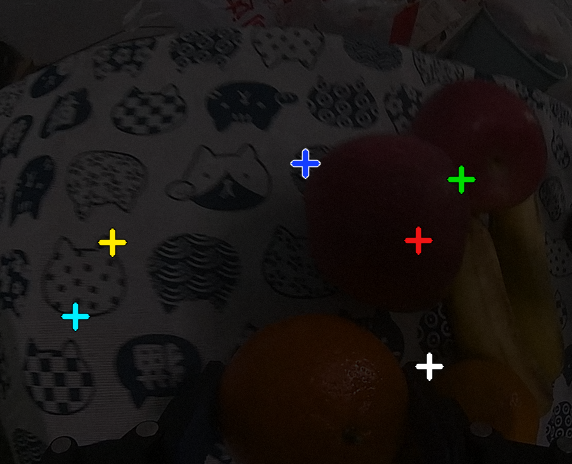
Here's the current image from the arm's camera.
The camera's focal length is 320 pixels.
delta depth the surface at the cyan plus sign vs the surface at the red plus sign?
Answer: 2.3 centimeters.
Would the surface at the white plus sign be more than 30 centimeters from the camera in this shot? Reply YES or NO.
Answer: NO.
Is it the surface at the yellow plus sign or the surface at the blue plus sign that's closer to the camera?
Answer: The surface at the yellow plus sign.
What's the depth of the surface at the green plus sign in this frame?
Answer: 9.7 centimeters.
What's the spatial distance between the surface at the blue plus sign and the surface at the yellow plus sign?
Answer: 10.0 centimeters.
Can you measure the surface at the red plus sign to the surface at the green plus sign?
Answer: 3.0 centimeters.
